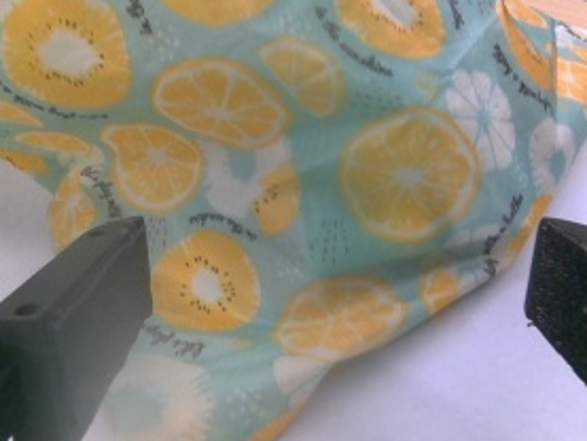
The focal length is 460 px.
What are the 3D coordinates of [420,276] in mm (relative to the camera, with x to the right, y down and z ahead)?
(48, 21, 172)

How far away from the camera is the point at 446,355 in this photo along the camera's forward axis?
174 millimetres

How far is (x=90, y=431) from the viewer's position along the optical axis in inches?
6.55

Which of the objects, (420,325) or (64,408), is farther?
(420,325)

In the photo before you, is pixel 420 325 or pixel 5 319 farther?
pixel 420 325

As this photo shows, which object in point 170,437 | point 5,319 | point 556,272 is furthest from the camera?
point 170,437

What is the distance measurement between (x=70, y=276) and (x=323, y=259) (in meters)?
0.101

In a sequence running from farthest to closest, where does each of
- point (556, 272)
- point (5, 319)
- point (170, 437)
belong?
point (170, 437)
point (556, 272)
point (5, 319)

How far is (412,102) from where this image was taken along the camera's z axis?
159 mm

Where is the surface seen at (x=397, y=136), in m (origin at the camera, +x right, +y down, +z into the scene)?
(0.036, -0.029, 0.161)

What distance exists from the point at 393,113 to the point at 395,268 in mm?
56

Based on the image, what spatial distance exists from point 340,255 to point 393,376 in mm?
49

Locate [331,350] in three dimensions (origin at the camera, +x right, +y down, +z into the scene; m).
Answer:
(0.013, 0.046, 0.162)

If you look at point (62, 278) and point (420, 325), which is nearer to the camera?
point (62, 278)

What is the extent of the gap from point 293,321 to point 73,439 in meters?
0.100

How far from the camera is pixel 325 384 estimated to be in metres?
0.169

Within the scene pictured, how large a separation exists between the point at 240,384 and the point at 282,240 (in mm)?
51

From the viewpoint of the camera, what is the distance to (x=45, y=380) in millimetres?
66

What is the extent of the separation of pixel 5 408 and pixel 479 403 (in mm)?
148

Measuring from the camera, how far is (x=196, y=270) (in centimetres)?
16.9

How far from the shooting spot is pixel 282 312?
0.167 m

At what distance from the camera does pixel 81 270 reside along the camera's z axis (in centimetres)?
7.6

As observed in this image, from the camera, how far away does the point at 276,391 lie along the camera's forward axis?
0.154 meters
